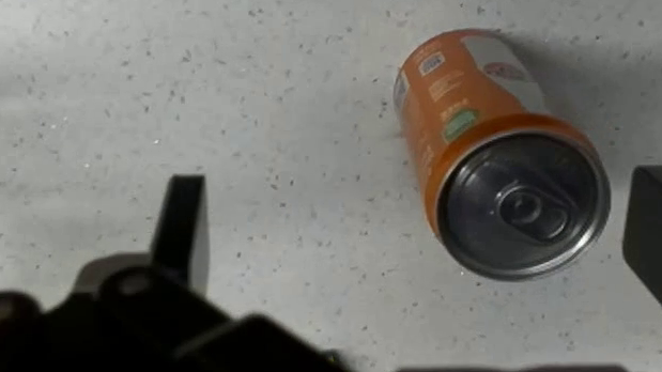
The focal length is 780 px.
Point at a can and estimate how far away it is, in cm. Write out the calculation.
Location: (504, 160)
Endpoints: (426, 213), (547, 109)
Size in pixels = sqrt((547 - 426)^2 + (213 - 109)^2) = 160 px
Physical size ≈ 4.8 cm
Distance = focal length * physical size / size in pixels = 780 * 4.8 / 160 = 23.4 cm
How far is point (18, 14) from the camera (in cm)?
33.3
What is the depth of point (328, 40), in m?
0.34
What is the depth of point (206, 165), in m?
0.36
